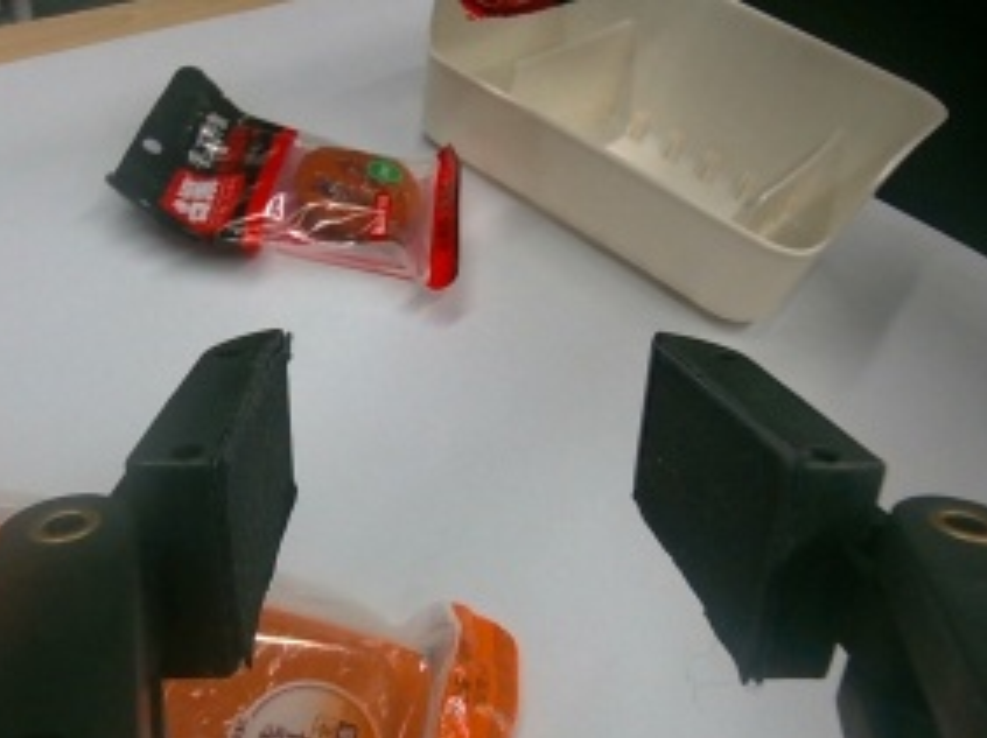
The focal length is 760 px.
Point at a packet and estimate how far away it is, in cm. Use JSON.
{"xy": [253, 183], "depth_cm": 34.2}
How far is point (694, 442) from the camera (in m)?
0.09
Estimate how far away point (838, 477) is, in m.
0.08
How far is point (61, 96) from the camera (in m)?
0.38
